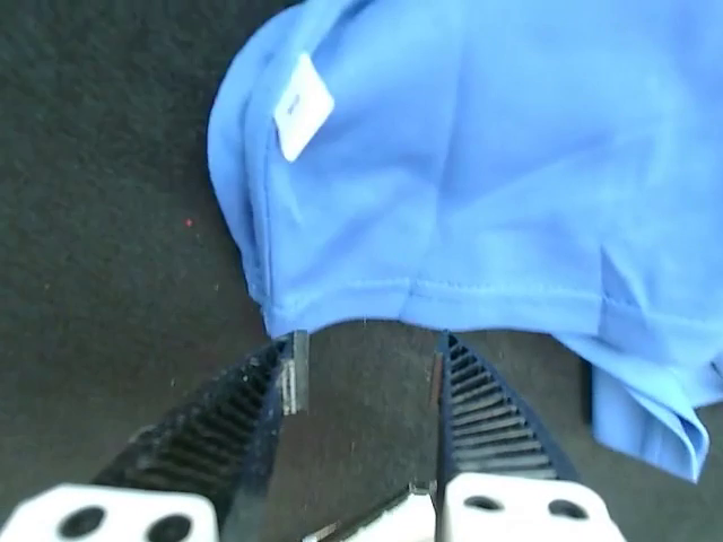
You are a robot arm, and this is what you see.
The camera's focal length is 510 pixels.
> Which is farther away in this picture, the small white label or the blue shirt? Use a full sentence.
Between the small white label and the blue shirt, the more distant from the lens is the blue shirt.
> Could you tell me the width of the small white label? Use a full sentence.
In reality, the small white label is 1.3 cm wide.
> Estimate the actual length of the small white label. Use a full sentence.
End to end, the small white label spans about 2.2 cm.
